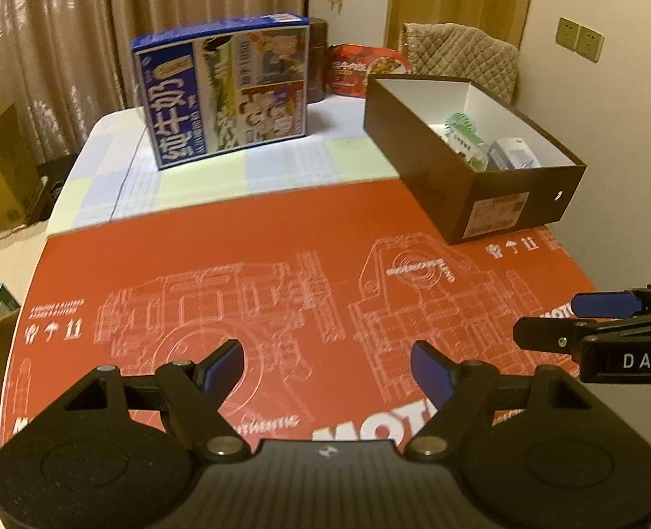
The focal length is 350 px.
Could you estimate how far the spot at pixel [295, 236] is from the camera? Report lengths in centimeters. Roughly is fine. Approx. 44 centimeters.
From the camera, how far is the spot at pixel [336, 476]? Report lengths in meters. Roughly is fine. Approx. 0.05 meters.
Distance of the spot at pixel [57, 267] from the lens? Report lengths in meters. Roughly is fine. Approx. 0.39 meters.
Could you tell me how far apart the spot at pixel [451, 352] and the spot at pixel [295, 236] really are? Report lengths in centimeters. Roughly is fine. Approx. 24 centimeters.
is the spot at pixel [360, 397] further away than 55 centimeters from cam No.
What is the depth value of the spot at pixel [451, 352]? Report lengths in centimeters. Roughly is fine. Approx. 34 centimeters.
